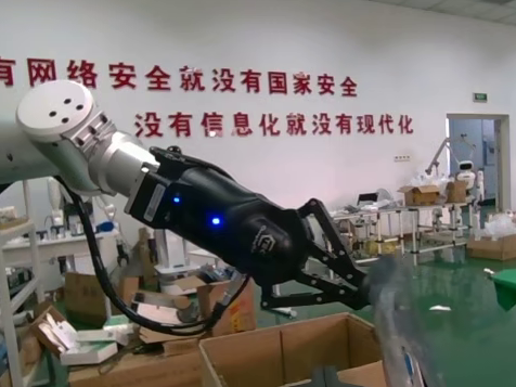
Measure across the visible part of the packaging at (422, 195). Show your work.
True size ~ 39.1 cm
Edge pixels: (404, 195), (438, 195)
Apparent size = 438 - 404 = 34 px
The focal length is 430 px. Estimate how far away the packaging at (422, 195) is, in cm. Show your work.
Distance from the camera = focal length * true size / apparent size = 430 * 39.1 / 34 = 494.5 cm
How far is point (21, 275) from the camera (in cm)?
345.8
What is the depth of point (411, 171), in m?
6.472
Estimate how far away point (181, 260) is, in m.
4.251
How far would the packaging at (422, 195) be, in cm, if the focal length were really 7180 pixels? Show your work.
Distance from the camera = focal length * true size / apparent size = 7180 * 39.1 / 34 = 8257.0 cm
